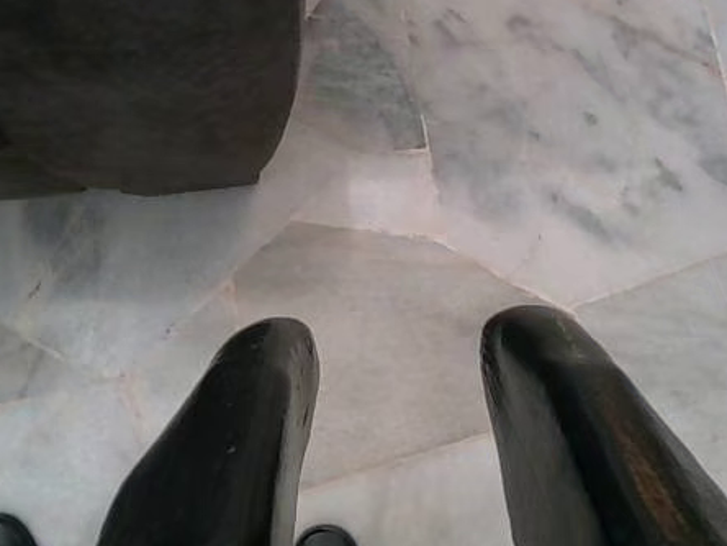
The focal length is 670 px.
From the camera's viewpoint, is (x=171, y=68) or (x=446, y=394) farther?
(x=446, y=394)

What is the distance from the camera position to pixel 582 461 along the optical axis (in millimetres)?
65

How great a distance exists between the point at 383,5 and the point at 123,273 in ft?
1.313

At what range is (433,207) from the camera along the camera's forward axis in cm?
69.5

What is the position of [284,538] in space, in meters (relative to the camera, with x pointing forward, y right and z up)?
(0.067, -0.008, -0.027)

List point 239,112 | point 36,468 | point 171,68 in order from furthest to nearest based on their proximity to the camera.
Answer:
point 36,468
point 239,112
point 171,68

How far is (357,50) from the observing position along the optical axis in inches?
28.35

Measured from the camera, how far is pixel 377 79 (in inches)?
28.17

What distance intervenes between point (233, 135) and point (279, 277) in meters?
0.227

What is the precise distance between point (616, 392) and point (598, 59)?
2.412 ft

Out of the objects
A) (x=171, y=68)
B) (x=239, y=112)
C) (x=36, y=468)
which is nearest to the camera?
(x=171, y=68)

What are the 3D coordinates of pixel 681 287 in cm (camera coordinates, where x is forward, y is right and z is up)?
(69.0, 32.6, -1.5)

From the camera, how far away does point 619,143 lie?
71.3 cm

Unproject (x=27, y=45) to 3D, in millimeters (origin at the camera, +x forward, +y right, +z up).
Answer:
(313, -161, 109)

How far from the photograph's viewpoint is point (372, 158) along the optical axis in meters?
0.701

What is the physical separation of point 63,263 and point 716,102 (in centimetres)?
71.2

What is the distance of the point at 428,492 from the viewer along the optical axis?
0.647m

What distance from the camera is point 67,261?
0.676 m

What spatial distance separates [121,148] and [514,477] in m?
0.441

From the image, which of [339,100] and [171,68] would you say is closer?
[171,68]

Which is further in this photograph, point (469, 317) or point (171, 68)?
point (469, 317)

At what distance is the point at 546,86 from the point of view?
2.365 feet

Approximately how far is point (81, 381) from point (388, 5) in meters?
0.512
